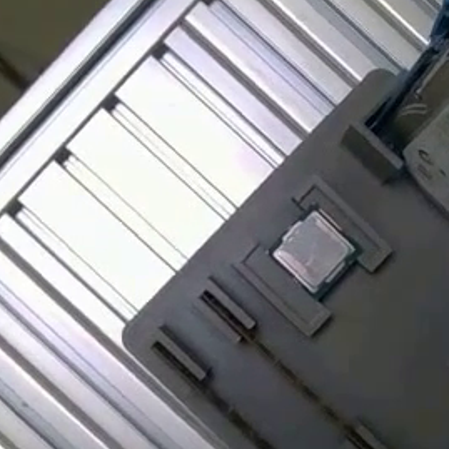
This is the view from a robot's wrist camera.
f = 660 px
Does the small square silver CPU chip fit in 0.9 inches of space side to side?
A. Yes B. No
B

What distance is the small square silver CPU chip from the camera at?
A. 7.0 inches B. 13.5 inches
B

